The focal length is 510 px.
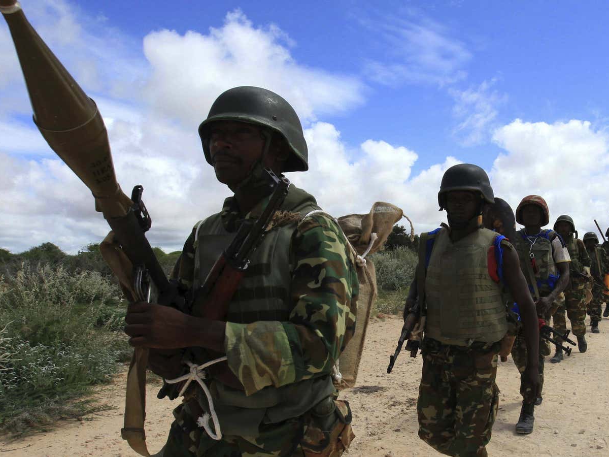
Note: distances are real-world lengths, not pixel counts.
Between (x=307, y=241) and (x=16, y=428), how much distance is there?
161 inches

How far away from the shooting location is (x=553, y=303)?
567 centimetres

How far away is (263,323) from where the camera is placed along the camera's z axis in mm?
1462

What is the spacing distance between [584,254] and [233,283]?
23.5ft

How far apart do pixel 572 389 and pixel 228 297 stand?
5699 mm

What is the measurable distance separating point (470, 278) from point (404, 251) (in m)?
16.6

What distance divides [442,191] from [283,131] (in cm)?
200

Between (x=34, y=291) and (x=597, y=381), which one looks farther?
(x=34, y=291)

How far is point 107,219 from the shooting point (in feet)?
4.70

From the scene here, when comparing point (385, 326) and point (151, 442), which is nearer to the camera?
point (151, 442)

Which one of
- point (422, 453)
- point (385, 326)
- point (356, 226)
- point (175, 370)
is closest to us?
point (175, 370)

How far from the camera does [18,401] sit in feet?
15.7

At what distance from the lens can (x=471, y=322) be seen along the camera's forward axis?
10.5 feet

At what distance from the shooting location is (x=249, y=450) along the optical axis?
5.44 feet

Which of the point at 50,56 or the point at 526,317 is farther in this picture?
the point at 526,317

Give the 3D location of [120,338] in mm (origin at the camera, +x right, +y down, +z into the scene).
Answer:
(-2685, 1607, 7334)

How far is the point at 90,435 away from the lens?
4337mm

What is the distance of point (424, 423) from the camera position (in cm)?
328

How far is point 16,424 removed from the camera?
14.4 feet

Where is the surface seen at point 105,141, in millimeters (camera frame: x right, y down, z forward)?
(-485, -211, 1227)

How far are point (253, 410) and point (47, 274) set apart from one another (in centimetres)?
881

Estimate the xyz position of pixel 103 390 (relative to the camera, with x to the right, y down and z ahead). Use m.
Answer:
(-2.20, 1.78, 5.53)

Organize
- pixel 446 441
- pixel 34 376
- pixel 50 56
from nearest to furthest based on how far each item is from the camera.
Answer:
pixel 50 56
pixel 446 441
pixel 34 376
